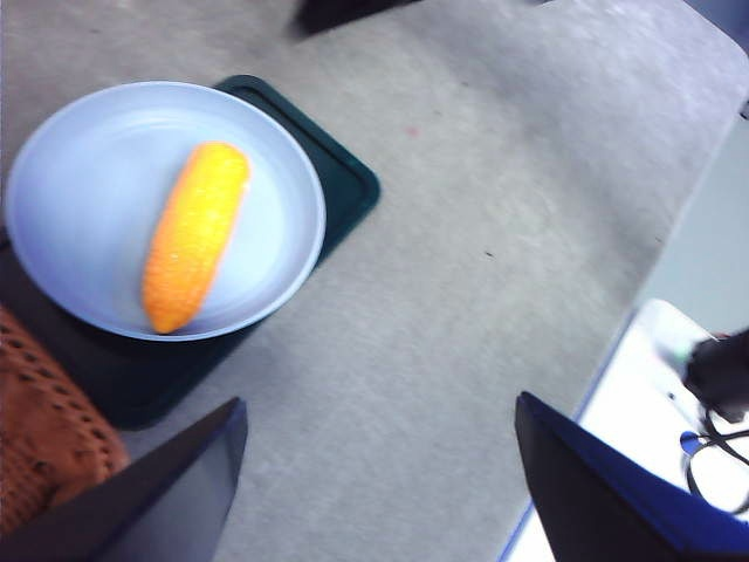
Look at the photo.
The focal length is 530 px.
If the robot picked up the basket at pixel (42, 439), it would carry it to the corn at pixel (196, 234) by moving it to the right in the frame.
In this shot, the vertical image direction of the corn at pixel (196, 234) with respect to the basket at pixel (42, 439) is up.
